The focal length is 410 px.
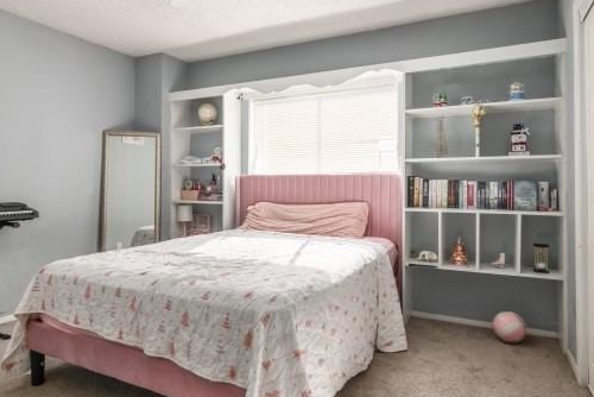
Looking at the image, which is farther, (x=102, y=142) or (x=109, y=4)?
(x=102, y=142)

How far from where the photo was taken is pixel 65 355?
2.10 metres

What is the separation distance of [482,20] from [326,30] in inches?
51.0

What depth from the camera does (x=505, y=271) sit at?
2.90 metres

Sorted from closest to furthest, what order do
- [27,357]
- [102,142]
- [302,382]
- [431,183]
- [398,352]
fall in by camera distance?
1. [302,382]
2. [27,357]
3. [398,352]
4. [431,183]
5. [102,142]

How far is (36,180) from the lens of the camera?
348 centimetres

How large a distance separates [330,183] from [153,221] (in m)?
1.91

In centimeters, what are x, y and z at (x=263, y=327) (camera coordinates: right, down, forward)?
(-13, 48, 152)

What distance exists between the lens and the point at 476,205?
306 cm

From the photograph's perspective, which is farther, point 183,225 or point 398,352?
point 183,225

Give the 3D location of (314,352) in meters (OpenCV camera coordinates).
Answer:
(0.07, 0.62, 1.67)

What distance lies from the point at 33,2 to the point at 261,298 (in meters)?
3.06

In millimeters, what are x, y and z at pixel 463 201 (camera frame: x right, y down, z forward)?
(1266, 21, 3099)

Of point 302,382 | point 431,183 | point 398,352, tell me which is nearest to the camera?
point 302,382

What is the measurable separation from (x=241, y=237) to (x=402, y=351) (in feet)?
4.68

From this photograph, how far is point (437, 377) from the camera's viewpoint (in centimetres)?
237

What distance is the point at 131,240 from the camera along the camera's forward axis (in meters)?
4.14

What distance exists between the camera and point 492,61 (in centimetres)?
292

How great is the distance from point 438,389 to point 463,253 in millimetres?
1223

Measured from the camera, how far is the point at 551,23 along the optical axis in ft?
9.90

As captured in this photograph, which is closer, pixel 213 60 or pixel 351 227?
pixel 351 227

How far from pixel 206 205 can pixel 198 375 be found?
2957 millimetres

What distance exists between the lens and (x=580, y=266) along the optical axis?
2.31 metres
